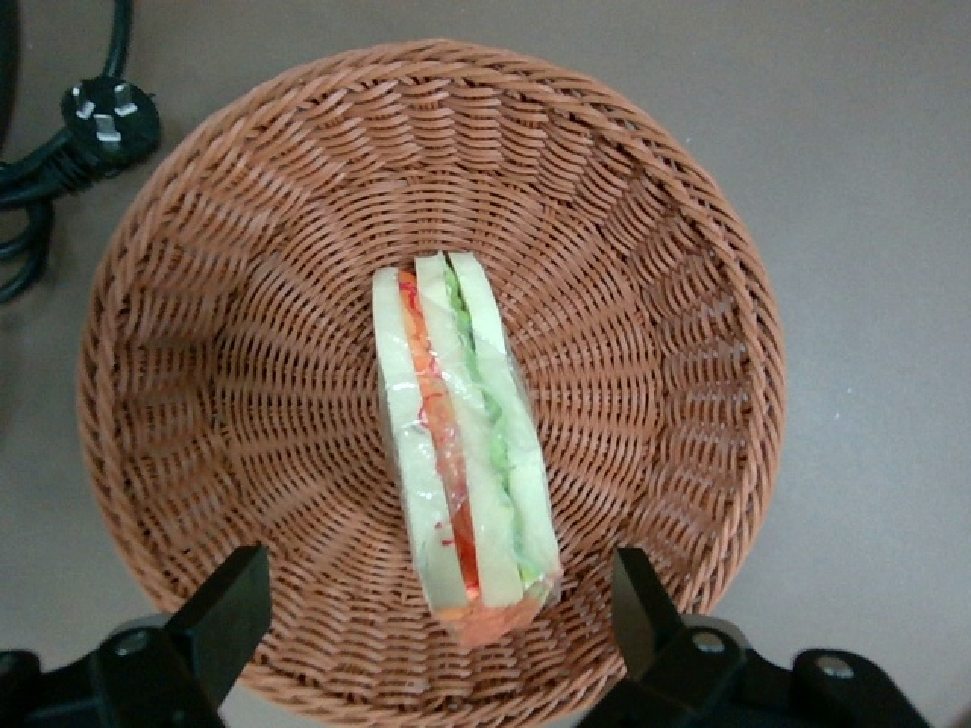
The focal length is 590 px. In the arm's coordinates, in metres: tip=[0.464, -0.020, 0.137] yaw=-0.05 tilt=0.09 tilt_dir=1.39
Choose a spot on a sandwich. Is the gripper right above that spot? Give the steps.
Sandwich: pixel (466, 448)
Where the gripper would land: (450, 530)
Gap right in the picture: about 0.005 m
Gap up in the picture: about 0.022 m
Picture right, in the arm's axes = (cos(yaw), sin(yaw)) = (cos(-0.05), sin(-0.05)) = (0.999, -0.050)
Picture up, in the arm's axes = (-sin(yaw), cos(yaw)) = (0.050, 0.999)
Move = gap right * picture right + gap up * picture up = 0.005 * (0.999, -0.050) + 0.022 * (0.050, 0.999) = (0.006, 0.022) m
Goal = tip + move = (0.464, -0.020) + (0.006, 0.022) = (0.470, 0.002) m
Distance to move = sqrt(0.006^2 + 0.022^2) = 0.023 m
Lined up (within 0.02 m)? 0.023 >= 0.02, so no
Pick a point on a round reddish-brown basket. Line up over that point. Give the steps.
Round reddish-brown basket: pixel (228, 401)
Where the gripper would land: (450, 530)
Gap right in the picture: about -0.113 m
Gap up in the picture: about 0.030 m
Picture right, in the arm's axes = (cos(yaw), sin(yaw)) = (cos(-0.05), sin(-0.05)) = (0.999, -0.050)
Picture up, in the arm's axes = (-sin(yaw), cos(yaw)) = (0.050, 0.999)
Move = gap right * picture right + gap up * picture up = -0.113 * (0.999, -0.050) + 0.030 * (0.050, 0.999) = (-0.111, 0.036) m
Goal = tip + move = (0.464, -0.020) + (-0.111, 0.036) = (0.353, 0.016) m
Distance to move = sqrt((-0.111)^2 + 0.036^2) = 0.117 m
Lined up to begin with (within 0.02 m)? 0.117 >= 0.02, so no
